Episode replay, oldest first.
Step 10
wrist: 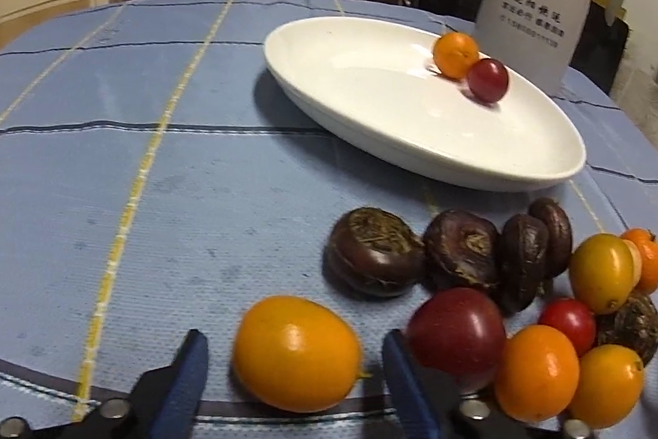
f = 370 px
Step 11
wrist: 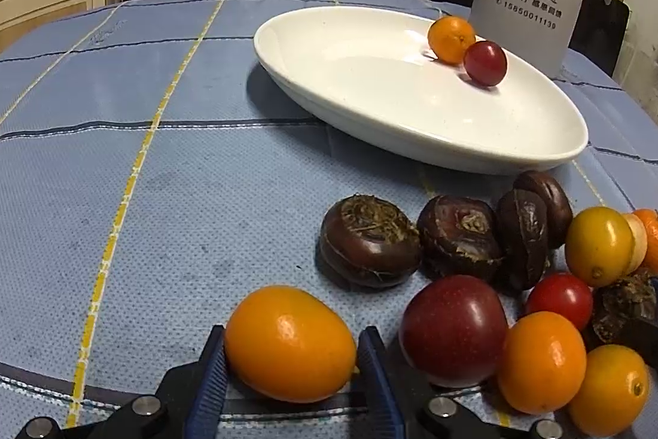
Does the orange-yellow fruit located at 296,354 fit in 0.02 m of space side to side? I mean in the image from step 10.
No

